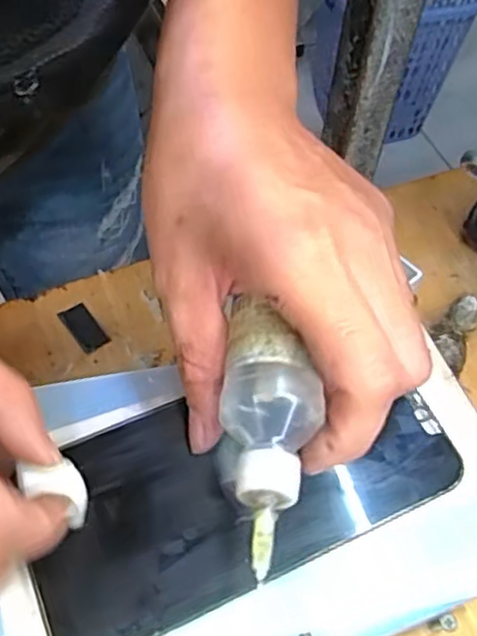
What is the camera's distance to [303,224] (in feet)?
0.704

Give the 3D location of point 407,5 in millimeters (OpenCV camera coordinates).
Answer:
(86, -159, 339)

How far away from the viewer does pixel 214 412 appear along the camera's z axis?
24.4 cm

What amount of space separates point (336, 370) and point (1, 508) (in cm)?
10.4

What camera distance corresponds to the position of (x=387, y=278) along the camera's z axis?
225 millimetres

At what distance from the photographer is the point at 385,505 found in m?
0.248

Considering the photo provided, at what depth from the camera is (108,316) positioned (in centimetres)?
45.3

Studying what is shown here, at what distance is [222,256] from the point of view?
228mm

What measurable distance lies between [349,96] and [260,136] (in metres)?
0.177

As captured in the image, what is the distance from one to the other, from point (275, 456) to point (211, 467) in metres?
0.045

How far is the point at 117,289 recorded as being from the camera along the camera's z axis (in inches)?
18.14

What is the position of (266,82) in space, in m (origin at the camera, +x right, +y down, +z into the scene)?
(0.010, -0.088, 0.250)

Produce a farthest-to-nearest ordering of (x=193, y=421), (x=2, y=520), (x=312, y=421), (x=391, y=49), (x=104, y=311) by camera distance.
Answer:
(x=104, y=311), (x=391, y=49), (x=193, y=421), (x=312, y=421), (x=2, y=520)

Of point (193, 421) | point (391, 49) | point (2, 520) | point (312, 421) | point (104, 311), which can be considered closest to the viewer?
point (2, 520)

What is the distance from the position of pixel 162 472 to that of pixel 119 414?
1.28 inches

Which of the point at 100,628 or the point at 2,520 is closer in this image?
the point at 2,520

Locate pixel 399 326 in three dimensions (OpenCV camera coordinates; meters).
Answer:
(0.052, 0.003, 0.220)

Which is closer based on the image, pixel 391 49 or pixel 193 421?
pixel 193 421

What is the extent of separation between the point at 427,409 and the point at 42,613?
0.158 m

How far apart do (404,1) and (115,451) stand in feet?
0.851

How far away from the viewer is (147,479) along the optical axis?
25.1cm

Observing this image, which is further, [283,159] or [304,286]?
[283,159]

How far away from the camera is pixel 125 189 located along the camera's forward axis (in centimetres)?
62.9
